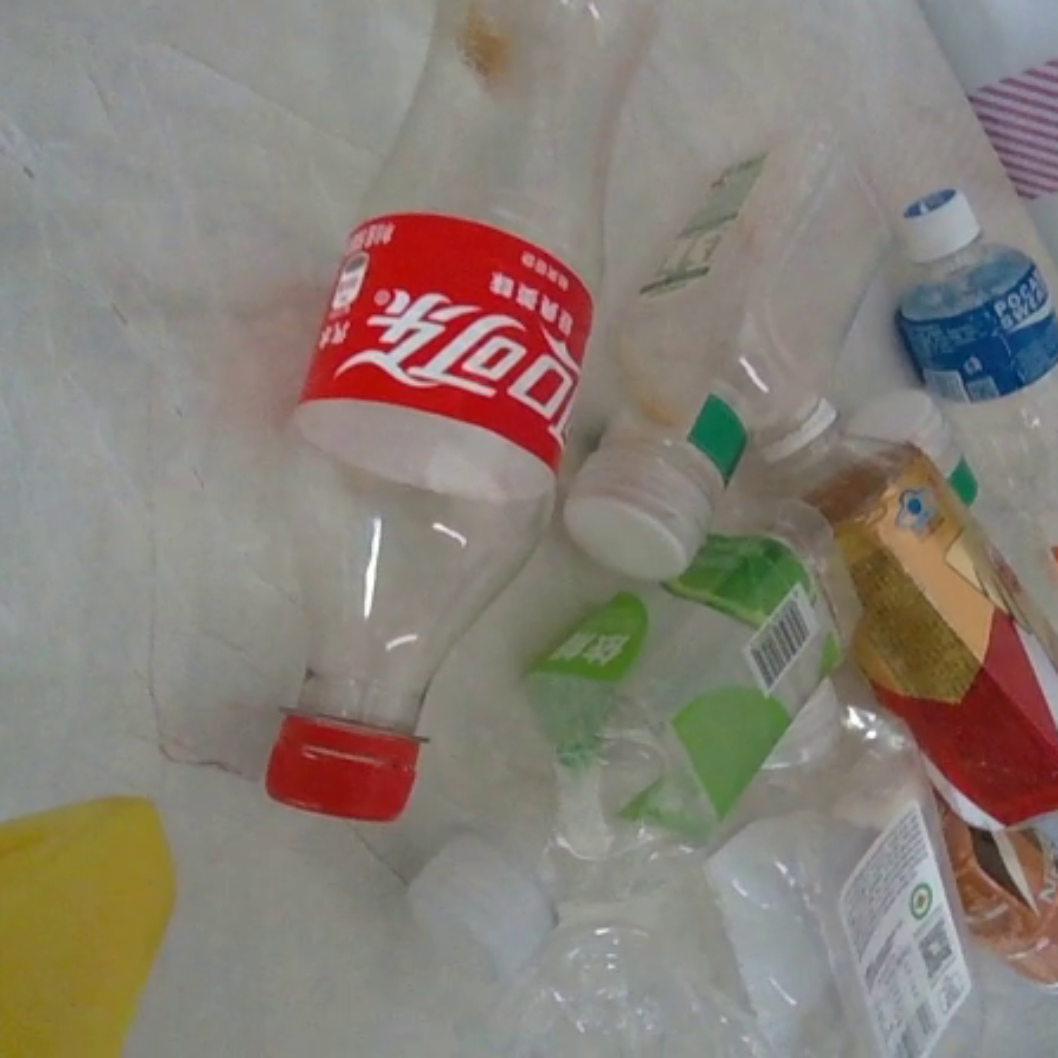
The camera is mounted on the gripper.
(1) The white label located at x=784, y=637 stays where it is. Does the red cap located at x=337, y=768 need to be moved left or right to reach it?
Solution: Right
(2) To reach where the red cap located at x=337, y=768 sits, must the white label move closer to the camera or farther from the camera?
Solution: Closer
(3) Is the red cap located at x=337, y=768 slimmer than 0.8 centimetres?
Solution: No
